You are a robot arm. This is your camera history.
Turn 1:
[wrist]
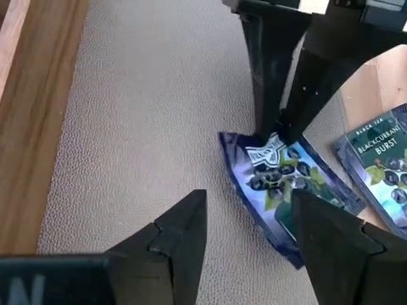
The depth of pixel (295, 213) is 0.098 metres.
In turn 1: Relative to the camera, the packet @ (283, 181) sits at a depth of 0.153 metres.
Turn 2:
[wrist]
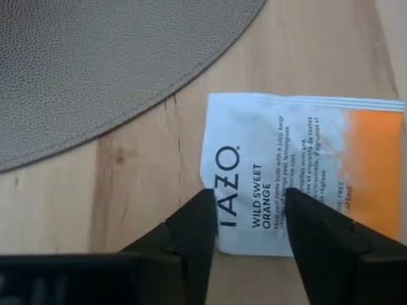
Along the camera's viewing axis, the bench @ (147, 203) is 0.100 metres out.
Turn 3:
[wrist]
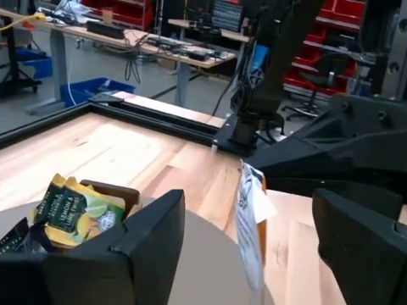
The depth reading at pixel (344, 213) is 0.079 metres.
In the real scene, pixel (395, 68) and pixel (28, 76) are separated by 3.273 metres, point to point.
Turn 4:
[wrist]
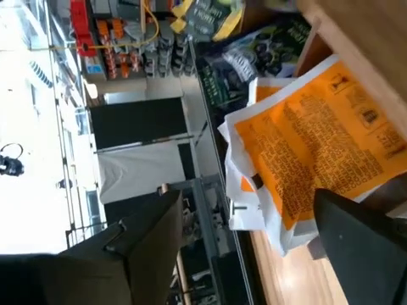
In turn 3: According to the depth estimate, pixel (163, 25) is 4.206 metres from the camera.
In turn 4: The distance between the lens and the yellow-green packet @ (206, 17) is 0.205 metres.
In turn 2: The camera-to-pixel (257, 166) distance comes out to 0.101 metres.
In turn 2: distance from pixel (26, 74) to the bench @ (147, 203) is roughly 0.069 metres
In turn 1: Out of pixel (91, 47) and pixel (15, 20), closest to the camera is pixel (15, 20).
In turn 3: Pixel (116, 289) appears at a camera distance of 0.055 metres.
